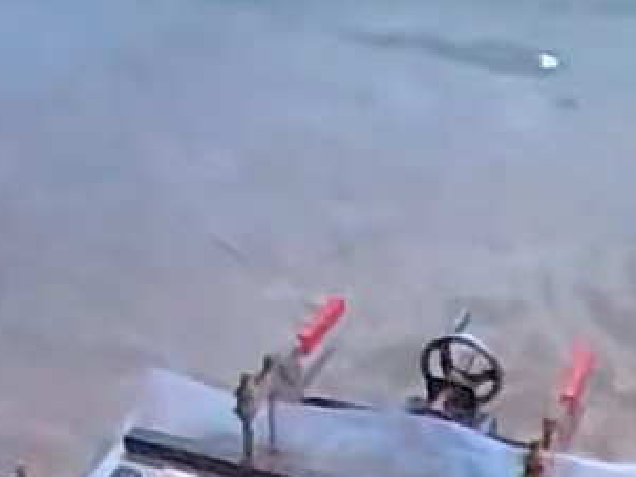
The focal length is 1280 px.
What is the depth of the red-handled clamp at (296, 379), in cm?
134.3
